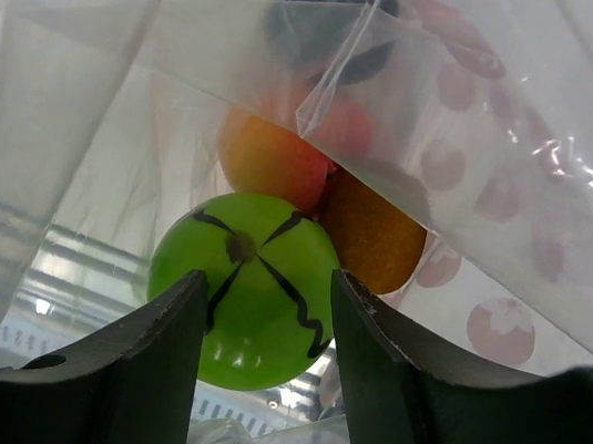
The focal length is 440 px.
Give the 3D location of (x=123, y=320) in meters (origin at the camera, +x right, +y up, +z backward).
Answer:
(-0.038, -0.022, -0.095)

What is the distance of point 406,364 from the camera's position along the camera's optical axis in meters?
0.073

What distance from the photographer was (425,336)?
91mm

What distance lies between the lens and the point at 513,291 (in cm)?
30.5

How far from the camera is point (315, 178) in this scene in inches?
8.04

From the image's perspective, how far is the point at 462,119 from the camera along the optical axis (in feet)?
0.859

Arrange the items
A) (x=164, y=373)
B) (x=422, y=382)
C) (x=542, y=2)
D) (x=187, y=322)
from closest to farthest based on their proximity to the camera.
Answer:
(x=422, y=382), (x=164, y=373), (x=187, y=322), (x=542, y=2)

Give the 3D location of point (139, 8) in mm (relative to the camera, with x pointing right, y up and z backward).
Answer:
(-93, 127, -251)

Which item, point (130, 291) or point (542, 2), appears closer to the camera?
point (542, 2)

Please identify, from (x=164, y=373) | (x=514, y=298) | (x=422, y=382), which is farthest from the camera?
(x=514, y=298)

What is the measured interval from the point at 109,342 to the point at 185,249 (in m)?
0.070

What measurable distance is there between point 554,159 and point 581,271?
0.272 ft

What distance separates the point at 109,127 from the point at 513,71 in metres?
0.250

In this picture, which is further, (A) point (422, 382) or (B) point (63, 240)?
(B) point (63, 240)

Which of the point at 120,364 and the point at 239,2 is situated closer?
the point at 120,364

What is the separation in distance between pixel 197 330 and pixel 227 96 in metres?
0.174

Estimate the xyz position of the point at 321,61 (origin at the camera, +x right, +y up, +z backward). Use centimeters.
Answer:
(1.5, 9.3, -25.1)

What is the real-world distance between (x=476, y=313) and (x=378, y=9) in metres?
0.214

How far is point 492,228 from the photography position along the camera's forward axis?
11.34 inches

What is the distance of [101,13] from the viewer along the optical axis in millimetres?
253

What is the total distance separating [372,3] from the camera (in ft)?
0.788

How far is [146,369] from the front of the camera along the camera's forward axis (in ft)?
0.260

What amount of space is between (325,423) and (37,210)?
28.1 centimetres
